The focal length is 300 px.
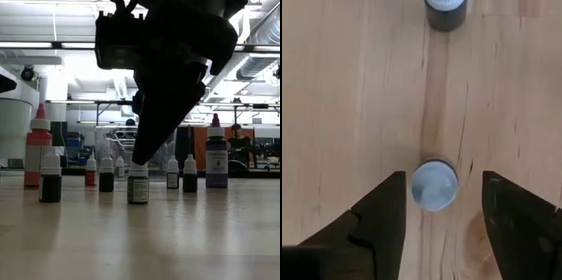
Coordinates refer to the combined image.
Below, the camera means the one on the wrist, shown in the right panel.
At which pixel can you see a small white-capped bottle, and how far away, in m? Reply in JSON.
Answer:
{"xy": [433, 186], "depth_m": 0.101}

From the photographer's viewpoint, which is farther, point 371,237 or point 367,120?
point 367,120

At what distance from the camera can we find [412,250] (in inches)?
5.66

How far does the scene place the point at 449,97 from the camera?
0.465 ft

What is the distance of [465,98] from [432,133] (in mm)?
23

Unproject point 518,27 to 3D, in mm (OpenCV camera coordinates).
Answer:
(45, -52, 139)

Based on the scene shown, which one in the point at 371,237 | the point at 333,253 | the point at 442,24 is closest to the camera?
the point at 333,253

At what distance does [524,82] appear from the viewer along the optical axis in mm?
139

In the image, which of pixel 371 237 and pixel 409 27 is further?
pixel 409 27

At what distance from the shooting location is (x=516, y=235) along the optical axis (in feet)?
0.251

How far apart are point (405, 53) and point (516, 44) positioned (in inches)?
2.06

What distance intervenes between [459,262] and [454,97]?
78 millimetres

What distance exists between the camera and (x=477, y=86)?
0.141 metres

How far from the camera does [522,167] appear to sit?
139mm

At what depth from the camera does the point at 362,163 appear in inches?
5.73

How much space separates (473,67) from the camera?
14.1cm

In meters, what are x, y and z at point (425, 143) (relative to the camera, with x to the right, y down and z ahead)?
(0.001, 0.001, 0.143)
